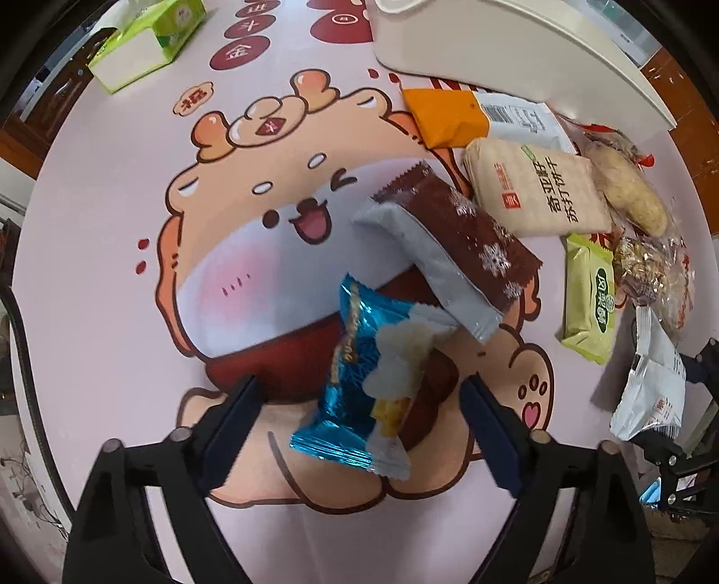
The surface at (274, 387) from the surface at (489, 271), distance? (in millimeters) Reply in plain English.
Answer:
106 millimetres or so.
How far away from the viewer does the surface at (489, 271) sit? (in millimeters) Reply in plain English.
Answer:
Around 105 millimetres.
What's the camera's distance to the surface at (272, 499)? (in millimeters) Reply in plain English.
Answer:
Depth: 109 millimetres.
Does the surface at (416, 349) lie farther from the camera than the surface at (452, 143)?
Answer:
No
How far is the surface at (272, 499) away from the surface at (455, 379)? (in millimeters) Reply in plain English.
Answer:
~110 millimetres
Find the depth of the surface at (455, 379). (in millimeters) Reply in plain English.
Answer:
The depth is 121 millimetres.
